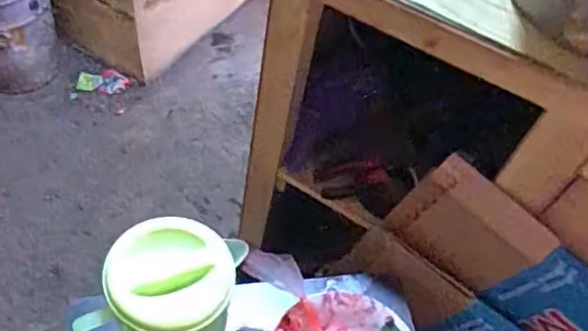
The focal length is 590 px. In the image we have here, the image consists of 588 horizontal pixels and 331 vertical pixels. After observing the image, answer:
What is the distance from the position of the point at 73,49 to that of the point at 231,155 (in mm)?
569

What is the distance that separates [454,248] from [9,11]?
123.7cm

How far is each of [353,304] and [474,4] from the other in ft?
1.036

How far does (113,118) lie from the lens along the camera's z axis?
1.627 meters

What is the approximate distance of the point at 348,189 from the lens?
2.701ft

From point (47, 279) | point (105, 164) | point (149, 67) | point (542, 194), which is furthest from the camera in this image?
point (149, 67)

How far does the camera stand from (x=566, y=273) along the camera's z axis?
63.7 centimetres

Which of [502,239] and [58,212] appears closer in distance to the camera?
[502,239]

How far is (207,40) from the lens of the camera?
1859 millimetres

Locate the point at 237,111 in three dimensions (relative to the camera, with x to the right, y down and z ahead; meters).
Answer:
(-0.167, -0.150, 1.680)

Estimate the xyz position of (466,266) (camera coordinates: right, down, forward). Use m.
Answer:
(0.189, 0.115, 0.696)

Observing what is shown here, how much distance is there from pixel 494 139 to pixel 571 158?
214mm

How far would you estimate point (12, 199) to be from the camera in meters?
1.480

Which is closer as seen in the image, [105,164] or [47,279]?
[47,279]

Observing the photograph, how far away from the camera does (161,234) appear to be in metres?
0.497

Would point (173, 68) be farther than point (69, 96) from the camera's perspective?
Yes

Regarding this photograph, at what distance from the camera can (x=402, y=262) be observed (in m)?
0.757

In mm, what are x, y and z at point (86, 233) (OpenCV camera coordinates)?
(-539, 174, 1465)

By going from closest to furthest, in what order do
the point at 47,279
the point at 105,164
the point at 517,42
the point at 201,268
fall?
1. the point at 201,268
2. the point at 517,42
3. the point at 47,279
4. the point at 105,164

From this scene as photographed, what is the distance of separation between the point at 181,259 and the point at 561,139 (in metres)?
0.354

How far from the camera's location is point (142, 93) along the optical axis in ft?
5.672

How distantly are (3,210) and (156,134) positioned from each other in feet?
1.492

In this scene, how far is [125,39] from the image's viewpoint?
1.664m
